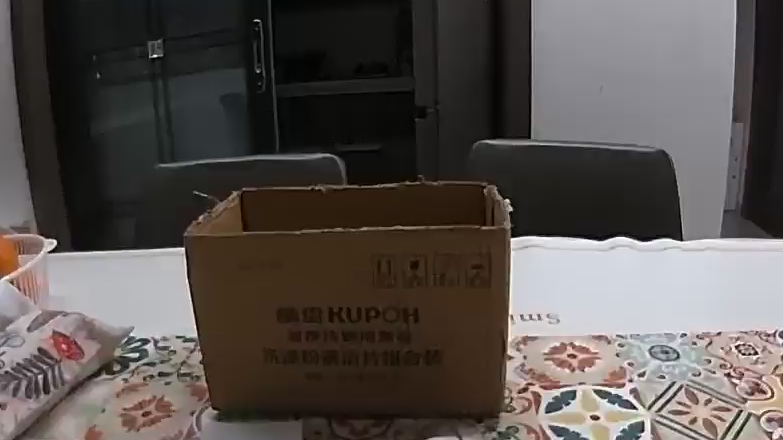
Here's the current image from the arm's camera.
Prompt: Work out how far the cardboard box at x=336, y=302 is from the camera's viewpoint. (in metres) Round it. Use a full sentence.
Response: The camera's distance to the cardboard box at x=336, y=302 comes out to 0.42 meters.

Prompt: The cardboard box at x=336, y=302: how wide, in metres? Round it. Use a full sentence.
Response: Side to side, the width of the cardboard box at x=336, y=302 is about 0.22 meters.

